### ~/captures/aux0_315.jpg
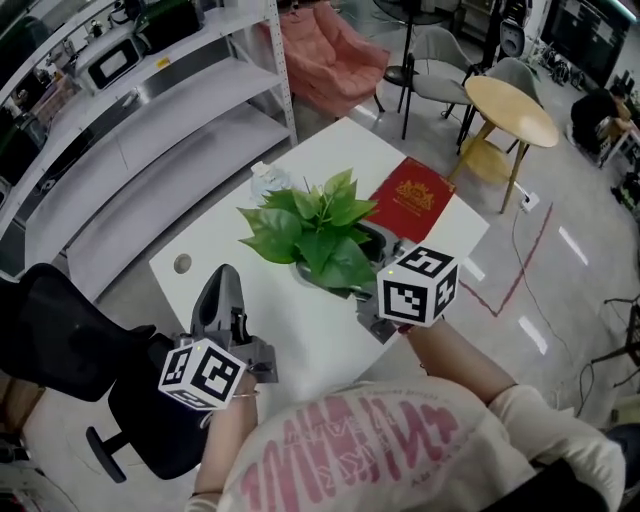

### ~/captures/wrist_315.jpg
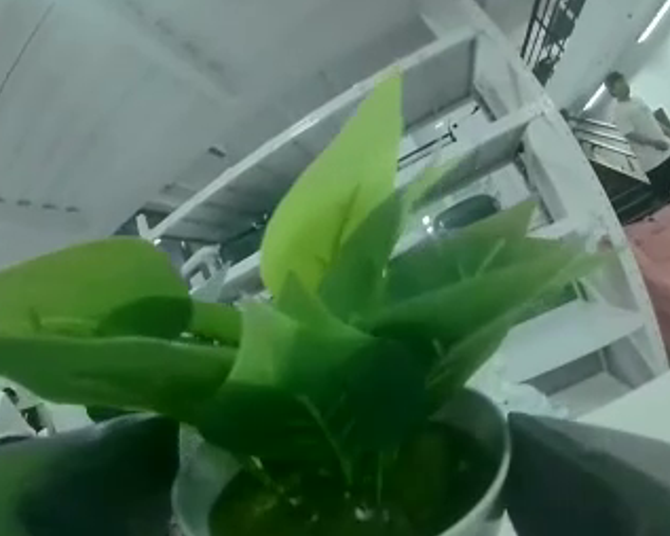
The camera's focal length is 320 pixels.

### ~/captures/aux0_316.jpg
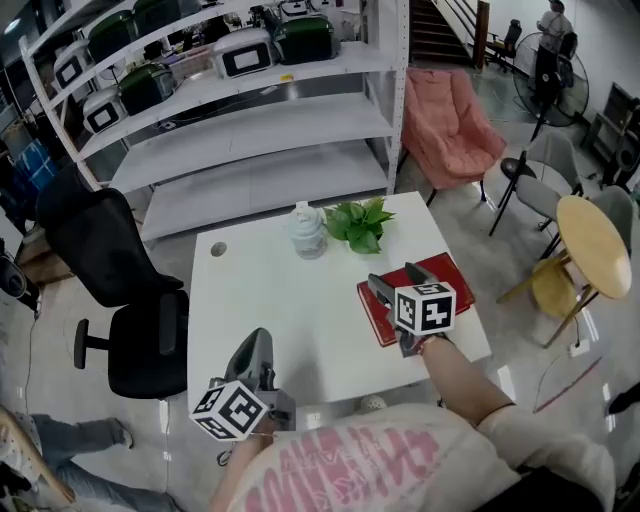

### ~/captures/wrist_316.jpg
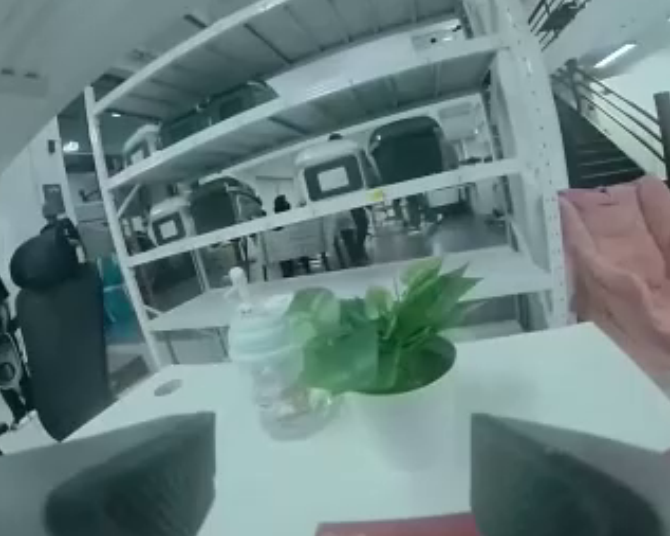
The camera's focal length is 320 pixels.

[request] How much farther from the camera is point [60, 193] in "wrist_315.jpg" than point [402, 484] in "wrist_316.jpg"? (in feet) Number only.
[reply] 6.3
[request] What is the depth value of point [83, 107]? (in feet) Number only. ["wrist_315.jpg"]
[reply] 5.3
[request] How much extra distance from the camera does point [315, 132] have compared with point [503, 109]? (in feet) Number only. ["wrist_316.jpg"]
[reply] 1.3
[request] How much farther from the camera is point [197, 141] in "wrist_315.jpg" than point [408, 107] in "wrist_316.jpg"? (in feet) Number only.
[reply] 2.8
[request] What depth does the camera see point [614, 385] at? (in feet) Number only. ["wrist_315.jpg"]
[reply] 3.8
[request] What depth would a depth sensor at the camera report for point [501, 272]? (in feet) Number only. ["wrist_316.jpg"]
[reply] 3.9
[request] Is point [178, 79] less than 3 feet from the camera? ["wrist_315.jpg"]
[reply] no
